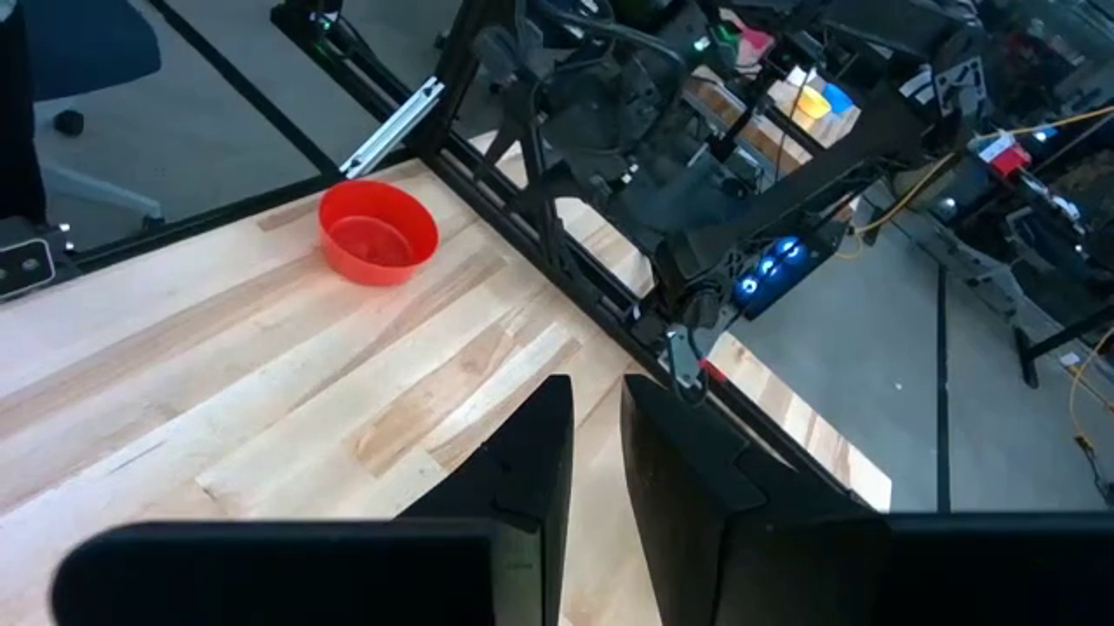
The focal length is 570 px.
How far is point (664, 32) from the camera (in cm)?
37.8
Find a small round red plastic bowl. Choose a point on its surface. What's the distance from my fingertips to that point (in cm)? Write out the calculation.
Where the fingertips would meet: pixel (610, 409), depth ≈ 10.9 cm
Small round red plastic bowl: pixel (376, 223), depth ≈ 61.2 cm
Ahead = object depth − fingertip depth = 61.2 − 10.9 = 50.3 cm
Right of the fingertips ≈ -20.4 cm
Down from the fingertips ≈ -11.5 cm
Straight-line distance = √(ahead² + right² + down²) = √(50.3² + (-20.4)² + (-11.5)²) = 55.5 cm
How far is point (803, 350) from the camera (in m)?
2.531
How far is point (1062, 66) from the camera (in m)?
3.113
